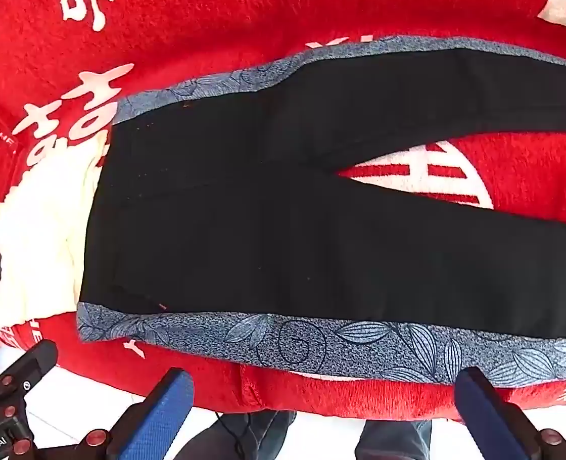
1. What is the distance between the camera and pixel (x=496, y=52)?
31.3 cm
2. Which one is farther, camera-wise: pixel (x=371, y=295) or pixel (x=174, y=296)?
pixel (x=174, y=296)
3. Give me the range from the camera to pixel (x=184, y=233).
38.8 cm
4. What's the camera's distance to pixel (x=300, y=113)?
37.8 cm
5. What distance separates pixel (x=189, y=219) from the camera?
39.0 cm
